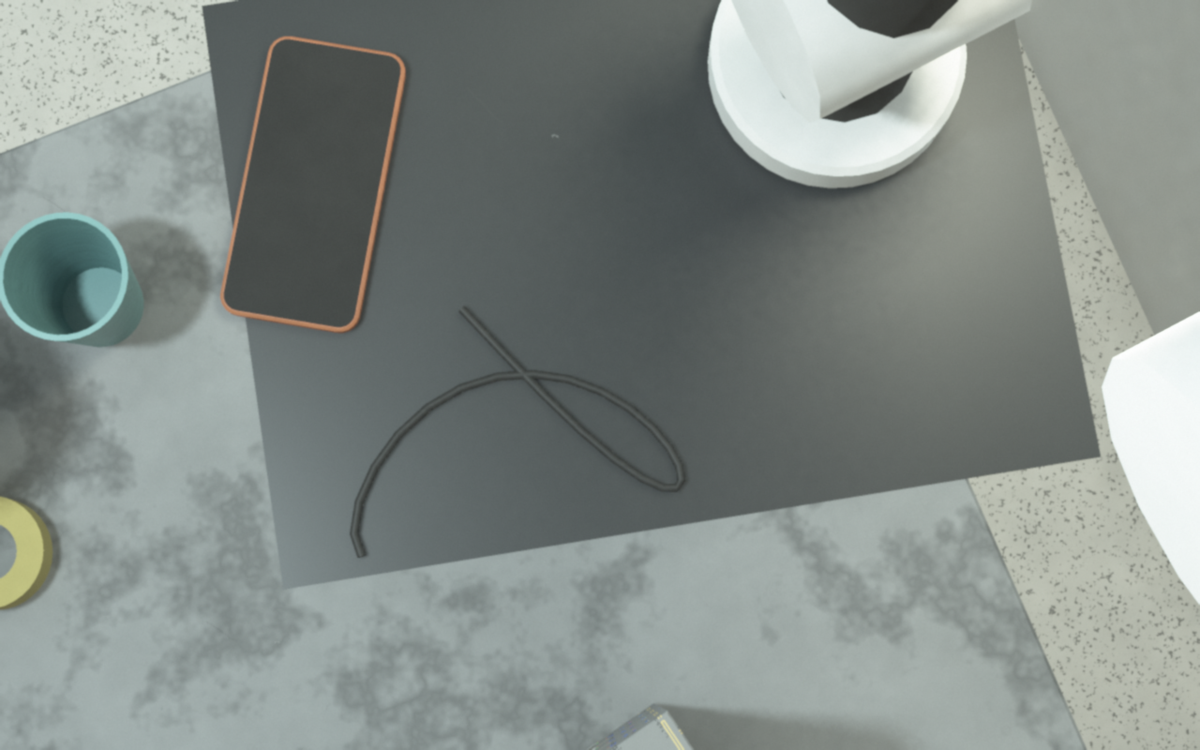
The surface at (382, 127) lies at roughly 112.6cm from the camera.
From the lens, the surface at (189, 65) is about 183.7cm away.
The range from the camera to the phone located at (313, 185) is 112.1cm.
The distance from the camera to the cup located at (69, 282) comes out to 111.7cm.
